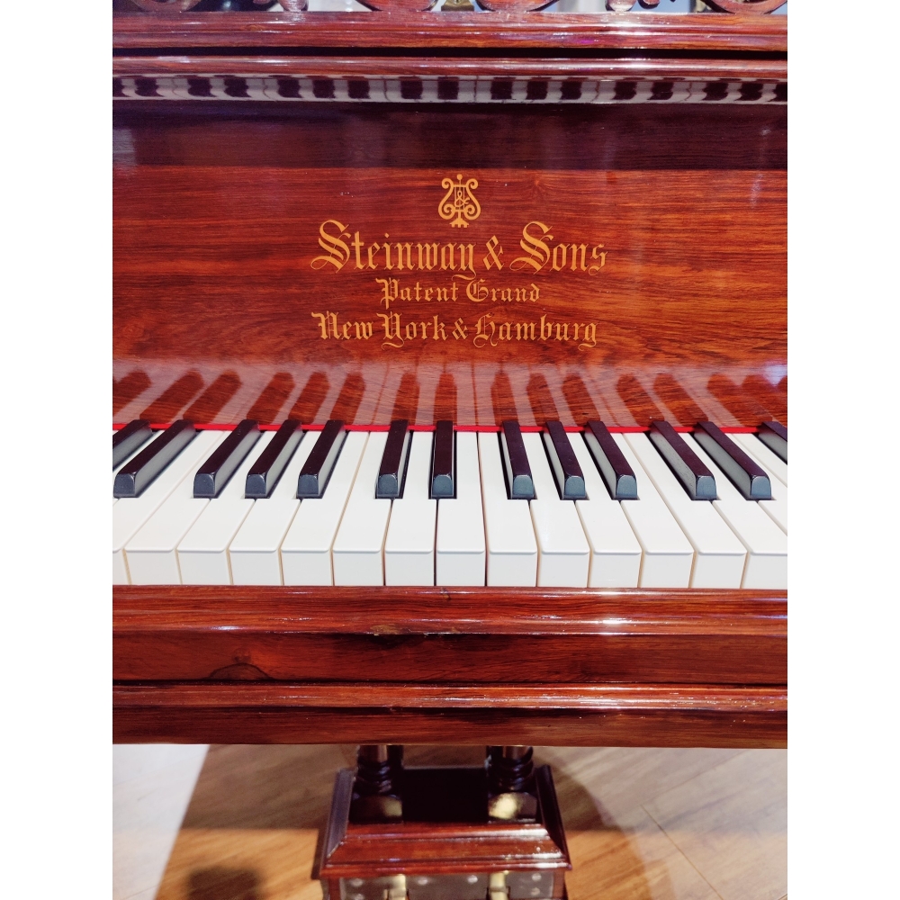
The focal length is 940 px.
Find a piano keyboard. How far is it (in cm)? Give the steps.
Pixel: (447, 507)
Opposite edges: (112, 507), (782, 507)
Span in pixels = 782 - 112 = 670 px
True span ≈ 31.7 cm
Depth = focal length * true span / span in pixels = 940 * 31.7 / 670 = 44.5 cm
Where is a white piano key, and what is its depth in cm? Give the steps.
Pixel: (462, 521)
Opposite edges: (458, 586), (469, 431)
Span in pixels = sqrt((469 - 458)^2 + (586 - 431)^2) = 155 px
True span ≈ 7.0 cm
Depth = focal length * true span / span in pixels = 940 * 7.0 / 155 = 42.5 cm
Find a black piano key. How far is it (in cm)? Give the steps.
Pixel: (153, 460)
Opposite edges: (113, 496), (193, 422)
Span in pixels = sqrt((193 - 113)^2 + (496 - 422)^2) = 109 px
True span ≈ 5.5 cm
Depth = focal length * true span / span in pixels = 940 * 5.5 / 109 = 47.4 cm
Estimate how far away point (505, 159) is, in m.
0.488
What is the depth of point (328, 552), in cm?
41.7
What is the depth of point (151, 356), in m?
0.521
